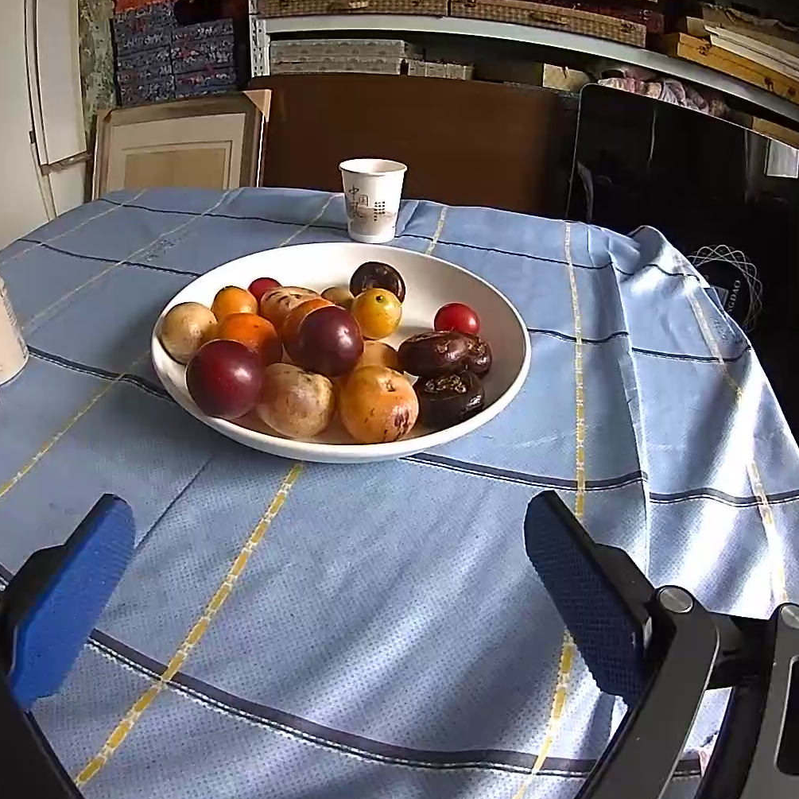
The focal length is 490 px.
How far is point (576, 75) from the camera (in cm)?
106.6
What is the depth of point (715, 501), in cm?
21.6
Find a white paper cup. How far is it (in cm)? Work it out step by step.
Location: (370, 182)
Edge pixels: (345, 200), (400, 200)
Size in pixels = 400 - 345 = 55 px
Actual size ≈ 5.9 cm
Distance from the camera = focal length × actual size / size in pixels = 490 × 5.9 / 55 = 52.6 cm
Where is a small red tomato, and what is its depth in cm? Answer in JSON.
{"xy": [454, 315], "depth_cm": 33.4}
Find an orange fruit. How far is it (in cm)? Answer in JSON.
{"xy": [264, 332], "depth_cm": 30.1}
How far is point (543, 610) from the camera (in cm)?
18.6
